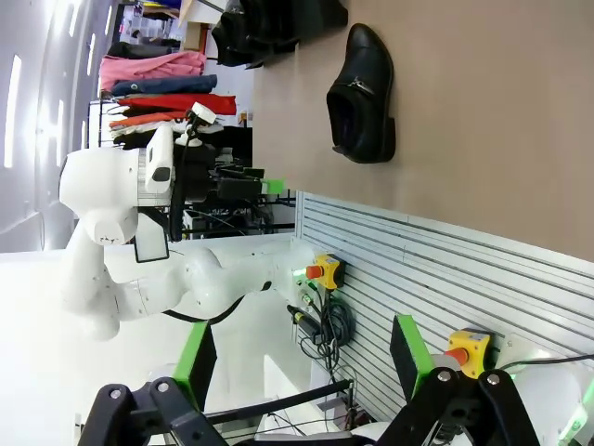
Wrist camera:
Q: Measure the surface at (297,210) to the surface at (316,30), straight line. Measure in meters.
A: I get 0.654 m.
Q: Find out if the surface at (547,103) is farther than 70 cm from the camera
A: No
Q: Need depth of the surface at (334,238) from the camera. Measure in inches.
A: I'd estimate 38.4 in.
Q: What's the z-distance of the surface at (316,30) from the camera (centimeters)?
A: Roughly 61.6 cm from the viewpoint.
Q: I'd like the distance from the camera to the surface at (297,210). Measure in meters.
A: Close to 1.169 m.
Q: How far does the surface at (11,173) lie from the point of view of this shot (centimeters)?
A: That's 294.8 cm.
